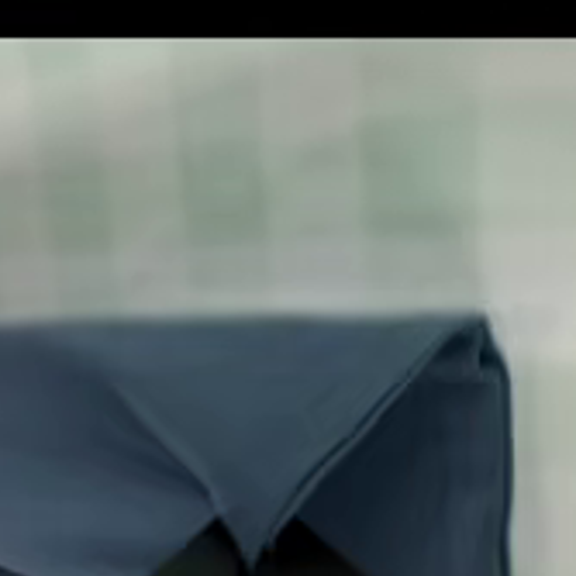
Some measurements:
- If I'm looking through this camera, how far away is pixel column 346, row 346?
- 0.284 meters
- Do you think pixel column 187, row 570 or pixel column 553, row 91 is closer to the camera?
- Pixel column 187, row 570
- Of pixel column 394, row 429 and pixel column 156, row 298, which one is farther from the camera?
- Pixel column 156, row 298
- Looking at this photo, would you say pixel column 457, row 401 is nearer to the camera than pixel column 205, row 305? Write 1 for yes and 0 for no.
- 1
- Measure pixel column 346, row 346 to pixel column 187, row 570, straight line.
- 0.149 meters
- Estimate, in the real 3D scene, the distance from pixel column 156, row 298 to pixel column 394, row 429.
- 0.121 meters
